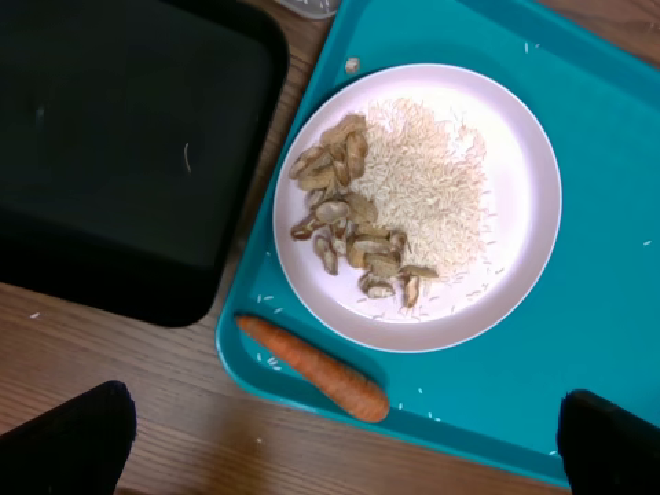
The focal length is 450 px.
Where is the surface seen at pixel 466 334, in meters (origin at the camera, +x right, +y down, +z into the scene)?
(0.098, 0.062, 0.314)

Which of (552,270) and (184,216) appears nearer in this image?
(184,216)

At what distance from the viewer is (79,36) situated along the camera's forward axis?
0.259 metres

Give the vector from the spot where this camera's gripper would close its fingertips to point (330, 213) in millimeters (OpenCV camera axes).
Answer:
(-2, -55, 186)

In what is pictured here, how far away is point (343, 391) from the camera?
30.7 centimetres

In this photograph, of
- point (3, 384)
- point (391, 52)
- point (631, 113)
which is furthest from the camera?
point (3, 384)

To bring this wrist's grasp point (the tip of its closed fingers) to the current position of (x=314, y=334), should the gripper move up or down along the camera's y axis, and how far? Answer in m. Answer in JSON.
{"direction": "down", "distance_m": 0.028}

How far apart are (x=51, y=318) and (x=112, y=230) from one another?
0.077 metres

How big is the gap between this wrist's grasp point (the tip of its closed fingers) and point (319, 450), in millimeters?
284

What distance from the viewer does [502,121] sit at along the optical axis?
0.280 meters

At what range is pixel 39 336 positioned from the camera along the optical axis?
309 millimetres

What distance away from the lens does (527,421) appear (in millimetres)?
355

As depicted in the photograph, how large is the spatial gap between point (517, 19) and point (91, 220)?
0.962 ft

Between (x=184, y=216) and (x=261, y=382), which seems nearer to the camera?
(x=184, y=216)

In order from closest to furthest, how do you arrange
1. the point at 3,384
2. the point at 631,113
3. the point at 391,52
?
the point at 391,52 → the point at 631,113 → the point at 3,384

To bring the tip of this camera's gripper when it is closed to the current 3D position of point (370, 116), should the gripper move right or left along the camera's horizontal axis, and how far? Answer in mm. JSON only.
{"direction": "right", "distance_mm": 23}

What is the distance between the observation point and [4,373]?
1.031 feet

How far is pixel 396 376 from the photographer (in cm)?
33.5

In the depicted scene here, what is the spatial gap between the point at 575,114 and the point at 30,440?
327mm

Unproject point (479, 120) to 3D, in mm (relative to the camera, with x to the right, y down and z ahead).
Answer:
(96, -82, 282)

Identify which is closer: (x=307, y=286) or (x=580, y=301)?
(x=307, y=286)

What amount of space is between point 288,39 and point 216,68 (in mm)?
46

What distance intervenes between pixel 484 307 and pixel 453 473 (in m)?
0.155

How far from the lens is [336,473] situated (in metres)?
0.357

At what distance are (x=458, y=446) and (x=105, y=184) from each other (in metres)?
0.317

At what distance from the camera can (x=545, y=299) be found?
1.068 feet

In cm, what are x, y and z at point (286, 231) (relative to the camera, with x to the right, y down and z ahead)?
(-2.7, -1.0, 28.9)
